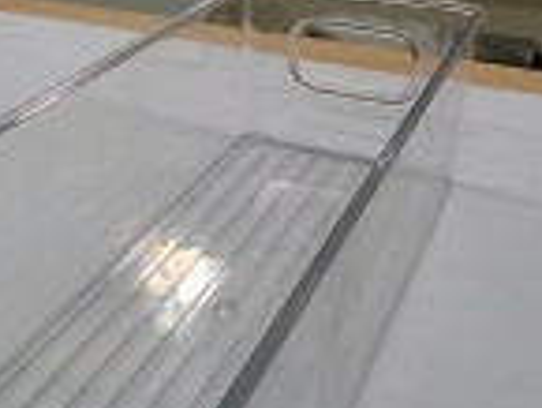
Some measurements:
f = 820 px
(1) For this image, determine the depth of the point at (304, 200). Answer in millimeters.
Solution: 320
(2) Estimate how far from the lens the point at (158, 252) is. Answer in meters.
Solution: 0.285
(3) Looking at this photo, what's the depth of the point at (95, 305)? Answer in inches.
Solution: 10.2
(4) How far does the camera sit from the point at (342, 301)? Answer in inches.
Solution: 6.9
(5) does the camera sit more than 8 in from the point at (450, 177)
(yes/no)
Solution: yes
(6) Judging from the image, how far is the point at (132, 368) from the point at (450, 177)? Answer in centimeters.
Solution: 15.5
